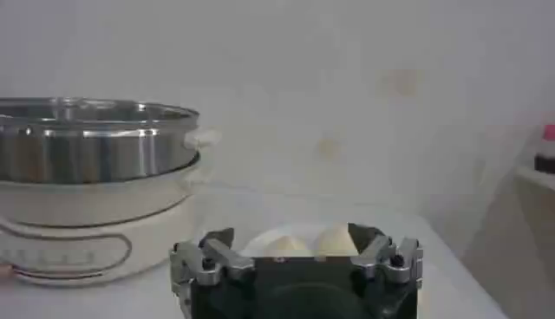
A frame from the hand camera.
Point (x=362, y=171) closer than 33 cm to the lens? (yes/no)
No.
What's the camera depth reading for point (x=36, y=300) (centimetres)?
Approx. 36.8 cm.
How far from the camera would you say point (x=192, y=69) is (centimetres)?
Approx. 71.6 cm.
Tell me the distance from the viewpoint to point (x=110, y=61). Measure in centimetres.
Approx. 72.9 cm.
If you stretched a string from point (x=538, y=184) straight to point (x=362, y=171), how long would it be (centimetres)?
Approx. 40.9 cm.
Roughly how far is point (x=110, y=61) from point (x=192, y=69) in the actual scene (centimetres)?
Approx. 22.3 cm.
